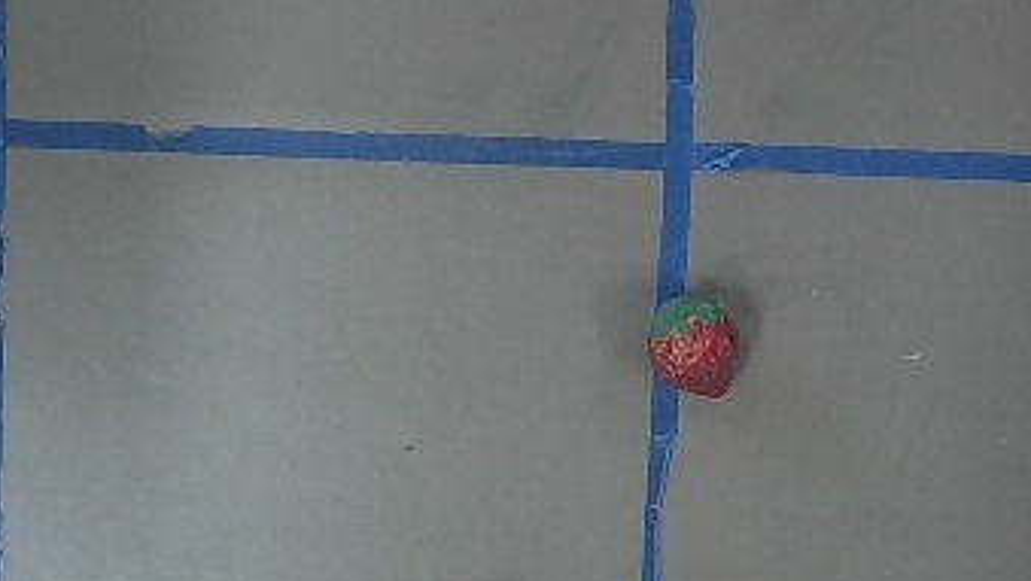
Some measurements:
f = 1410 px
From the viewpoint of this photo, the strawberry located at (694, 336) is 19 inches away.
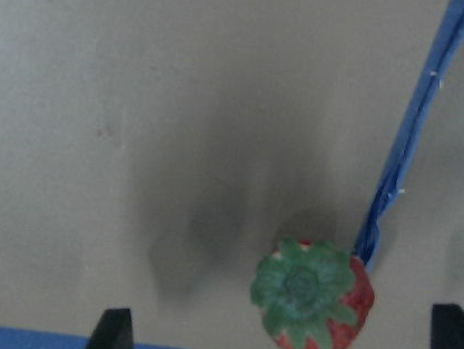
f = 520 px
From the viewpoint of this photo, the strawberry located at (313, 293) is 5 inches away.
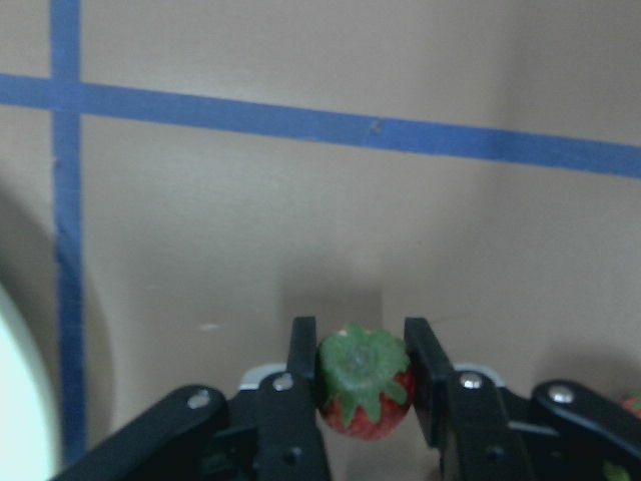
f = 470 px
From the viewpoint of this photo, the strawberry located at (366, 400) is 5 inches away.
